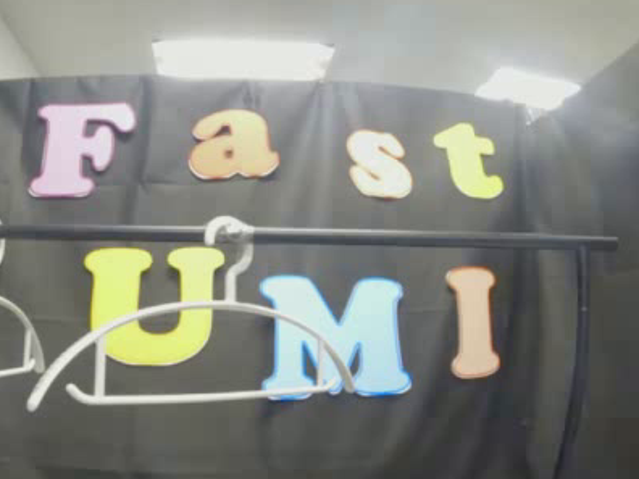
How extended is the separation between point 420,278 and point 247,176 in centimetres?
52.9

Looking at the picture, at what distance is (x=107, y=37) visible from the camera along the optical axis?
2912mm

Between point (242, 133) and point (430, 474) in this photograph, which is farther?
point (242, 133)

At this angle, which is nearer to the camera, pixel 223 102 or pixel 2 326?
pixel 2 326

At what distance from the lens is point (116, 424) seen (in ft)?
3.134

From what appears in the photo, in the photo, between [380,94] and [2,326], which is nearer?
[2,326]

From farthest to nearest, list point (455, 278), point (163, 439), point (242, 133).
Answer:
point (242, 133) > point (455, 278) > point (163, 439)

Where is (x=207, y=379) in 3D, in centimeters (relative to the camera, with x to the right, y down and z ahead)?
(-22.7, 34.1, 104.7)

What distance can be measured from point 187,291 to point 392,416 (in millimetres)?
579

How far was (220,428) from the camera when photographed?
994 mm

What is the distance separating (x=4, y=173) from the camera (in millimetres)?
1232

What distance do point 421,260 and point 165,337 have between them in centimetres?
62.6

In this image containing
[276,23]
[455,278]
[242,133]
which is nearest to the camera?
[455,278]

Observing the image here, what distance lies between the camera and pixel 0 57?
229.0 centimetres

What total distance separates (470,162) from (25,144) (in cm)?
126.1

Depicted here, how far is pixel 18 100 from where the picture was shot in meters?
1.338

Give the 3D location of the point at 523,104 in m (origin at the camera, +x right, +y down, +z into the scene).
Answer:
(0.662, -0.452, 1.457)

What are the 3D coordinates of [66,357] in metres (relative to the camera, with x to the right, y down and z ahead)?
(-0.204, 0.113, 0.378)

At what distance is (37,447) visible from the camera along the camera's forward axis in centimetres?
89.9

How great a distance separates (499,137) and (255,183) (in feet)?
2.354

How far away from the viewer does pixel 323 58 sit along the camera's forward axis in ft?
10.767

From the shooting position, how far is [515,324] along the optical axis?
3.736 feet

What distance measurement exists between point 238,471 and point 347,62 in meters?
3.101
